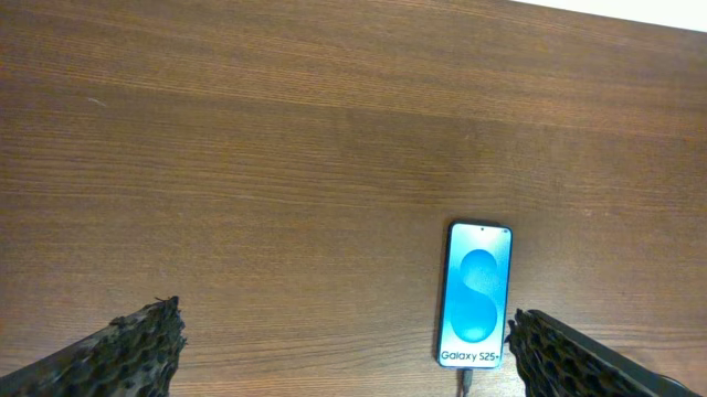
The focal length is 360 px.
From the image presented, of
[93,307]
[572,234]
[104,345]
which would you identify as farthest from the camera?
[572,234]

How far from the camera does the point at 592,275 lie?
437 mm

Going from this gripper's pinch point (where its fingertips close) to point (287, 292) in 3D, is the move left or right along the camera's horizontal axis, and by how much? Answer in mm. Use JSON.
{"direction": "left", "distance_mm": 66}

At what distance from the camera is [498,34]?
42.1 centimetres

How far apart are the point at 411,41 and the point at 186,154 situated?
26.9 cm

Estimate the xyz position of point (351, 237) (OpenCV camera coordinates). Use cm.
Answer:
(-0.2, 4.0, 37.9)

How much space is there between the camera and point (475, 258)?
396 millimetres

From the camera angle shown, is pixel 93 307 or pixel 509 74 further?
pixel 509 74

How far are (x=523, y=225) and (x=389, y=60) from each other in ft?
0.80

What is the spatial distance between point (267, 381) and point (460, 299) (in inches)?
8.56

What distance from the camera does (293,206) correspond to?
368 millimetres

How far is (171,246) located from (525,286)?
387 millimetres

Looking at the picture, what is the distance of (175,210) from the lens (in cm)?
34.5

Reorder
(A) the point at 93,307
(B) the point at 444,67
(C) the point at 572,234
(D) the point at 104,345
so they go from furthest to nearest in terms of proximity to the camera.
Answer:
(C) the point at 572,234, (B) the point at 444,67, (A) the point at 93,307, (D) the point at 104,345

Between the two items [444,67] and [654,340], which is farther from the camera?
[654,340]

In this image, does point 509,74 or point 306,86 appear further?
point 509,74

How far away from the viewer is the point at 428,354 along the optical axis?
391 mm

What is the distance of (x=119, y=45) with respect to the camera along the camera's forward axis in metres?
0.34

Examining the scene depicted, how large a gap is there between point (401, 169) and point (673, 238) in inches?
15.01

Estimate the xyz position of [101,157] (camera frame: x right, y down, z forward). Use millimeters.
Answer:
(-238, -40, 334)

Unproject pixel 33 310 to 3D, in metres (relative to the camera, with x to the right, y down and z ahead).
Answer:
(-0.288, 0.100, 0.319)

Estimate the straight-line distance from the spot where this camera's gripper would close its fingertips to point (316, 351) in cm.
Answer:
30.1

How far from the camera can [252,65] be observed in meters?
0.36

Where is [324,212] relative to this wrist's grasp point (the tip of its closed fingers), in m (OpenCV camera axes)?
(-0.030, -0.020, 0.278)

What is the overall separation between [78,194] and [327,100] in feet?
0.83

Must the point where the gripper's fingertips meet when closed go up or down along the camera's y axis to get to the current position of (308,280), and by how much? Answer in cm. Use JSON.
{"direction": "down", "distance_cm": 5.0}

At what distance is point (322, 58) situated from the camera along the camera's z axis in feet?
1.24
